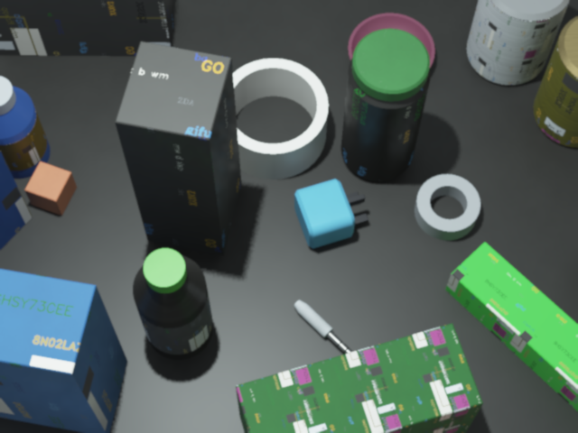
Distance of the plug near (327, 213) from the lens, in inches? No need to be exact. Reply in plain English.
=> The camera is separated from the plug near (327, 213) by 37 in.
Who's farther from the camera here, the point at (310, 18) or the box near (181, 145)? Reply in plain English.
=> Of the pair the point at (310, 18) and the box near (181, 145), the one farther out is the point at (310, 18).
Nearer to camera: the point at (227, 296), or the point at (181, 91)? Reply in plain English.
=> Of the point at (227, 296) and the point at (181, 91), nearest the camera position is the point at (181, 91).
